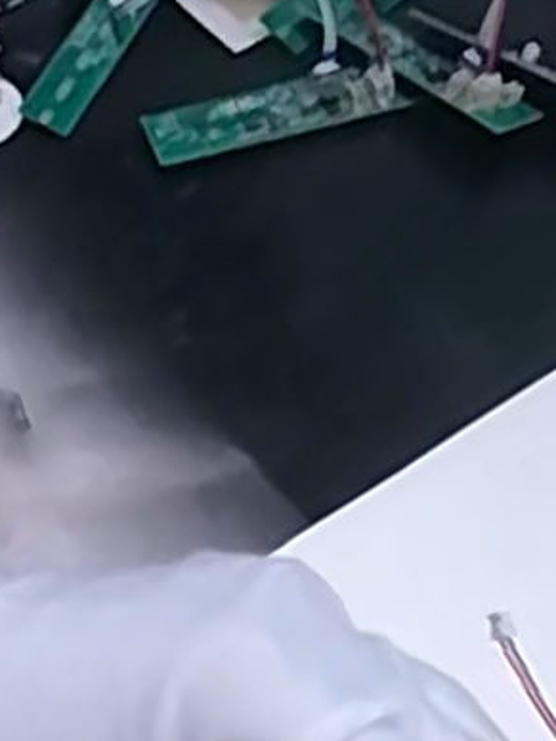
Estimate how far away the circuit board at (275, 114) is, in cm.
37.3
